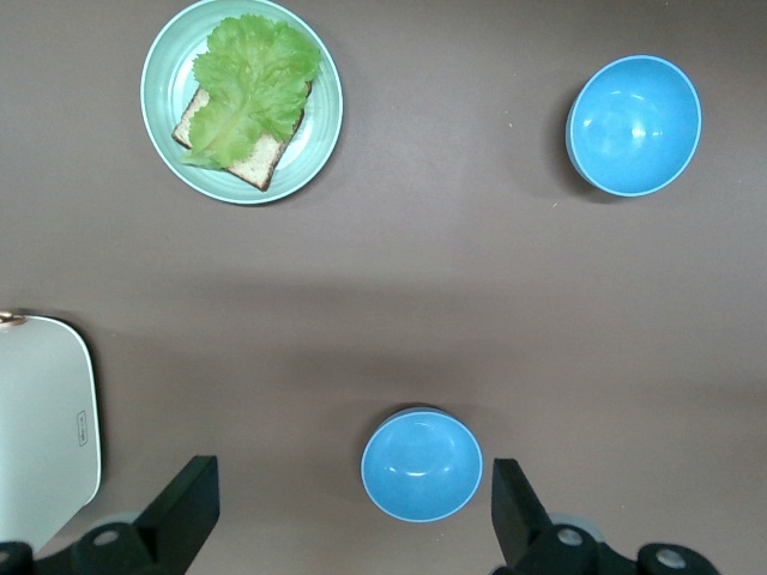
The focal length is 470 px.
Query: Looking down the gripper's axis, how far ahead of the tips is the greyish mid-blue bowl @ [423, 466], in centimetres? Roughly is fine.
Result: 38 cm forward.
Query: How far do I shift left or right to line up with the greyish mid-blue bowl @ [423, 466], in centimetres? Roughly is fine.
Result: From here, 5 cm right.
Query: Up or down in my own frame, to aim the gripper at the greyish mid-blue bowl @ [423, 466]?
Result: The gripper should go down.
